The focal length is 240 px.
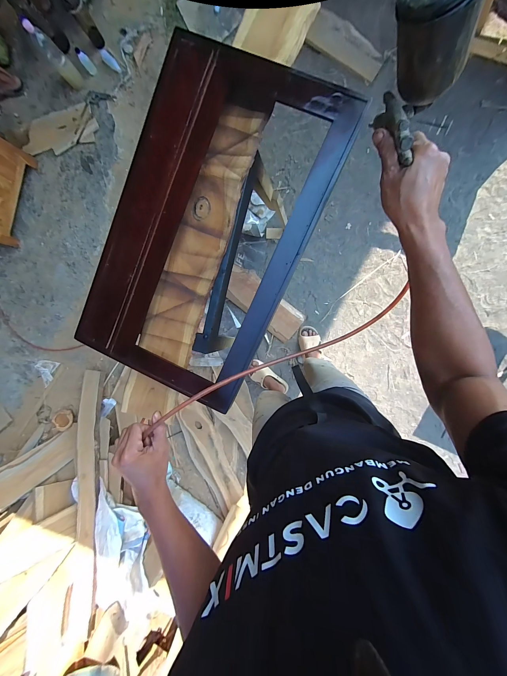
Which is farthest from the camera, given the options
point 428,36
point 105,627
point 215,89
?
point 105,627

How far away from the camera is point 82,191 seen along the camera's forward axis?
4.178 feet

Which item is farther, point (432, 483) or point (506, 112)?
point (506, 112)

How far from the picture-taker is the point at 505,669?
0.113 meters

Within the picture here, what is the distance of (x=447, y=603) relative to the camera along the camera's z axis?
0.138m

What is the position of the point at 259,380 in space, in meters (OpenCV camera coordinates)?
(0.032, 0.239, 1.365)

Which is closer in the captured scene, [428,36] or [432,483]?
[432,483]

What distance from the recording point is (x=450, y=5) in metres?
0.237

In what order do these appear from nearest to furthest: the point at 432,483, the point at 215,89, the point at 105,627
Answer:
the point at 432,483
the point at 215,89
the point at 105,627

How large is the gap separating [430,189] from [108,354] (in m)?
0.728

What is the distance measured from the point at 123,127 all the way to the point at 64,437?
1.733 meters

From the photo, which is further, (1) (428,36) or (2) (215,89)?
(2) (215,89)

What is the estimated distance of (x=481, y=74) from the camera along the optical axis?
1.088 meters

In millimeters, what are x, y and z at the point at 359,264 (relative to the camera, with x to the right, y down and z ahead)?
(556, -386, 1283)

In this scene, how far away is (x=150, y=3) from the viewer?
1113 mm

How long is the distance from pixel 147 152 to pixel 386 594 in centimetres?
79.1

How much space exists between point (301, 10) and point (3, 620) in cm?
232.7

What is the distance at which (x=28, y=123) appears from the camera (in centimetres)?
122.6

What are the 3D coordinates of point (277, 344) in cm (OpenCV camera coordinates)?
(13.3, 3.5, 138.5)

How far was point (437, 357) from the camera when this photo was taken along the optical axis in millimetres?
354

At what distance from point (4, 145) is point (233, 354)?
4.929 ft

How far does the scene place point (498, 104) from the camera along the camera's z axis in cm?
114.9

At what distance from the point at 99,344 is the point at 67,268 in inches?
39.41
